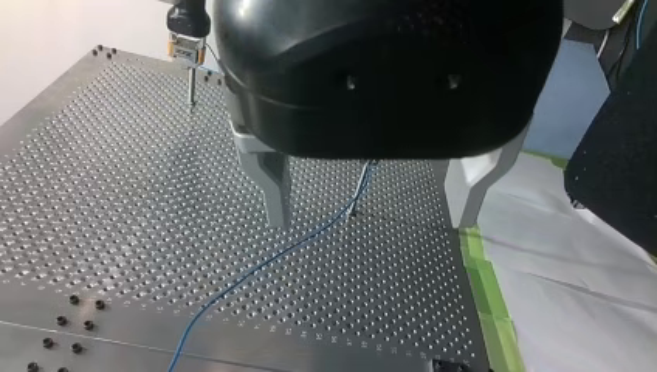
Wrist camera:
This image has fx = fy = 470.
Distance of the spot at pixel <161, 316> from the lens? Give it in cm. Answer in JSON.

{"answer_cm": 57.0}

I need to know which of the spot at pixel <577, 73> and the spot at pixel <316, 313> is farther from the camera. Answer in JSON.

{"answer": "spot at pixel <577, 73>"}

How far off is the spot at pixel <28, 89> from whoever took this picture? Give it in cm. Answer in JSON.

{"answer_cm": 164.2}

Camera distance of the spot at pixel <625, 121>? Give it in cm. Answer in JSON.

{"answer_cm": 95.5}

The spot at pixel <608, 234> or the spot at pixel <389, 324>, which one's closer? Answer in JSON.

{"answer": "spot at pixel <389, 324>"}

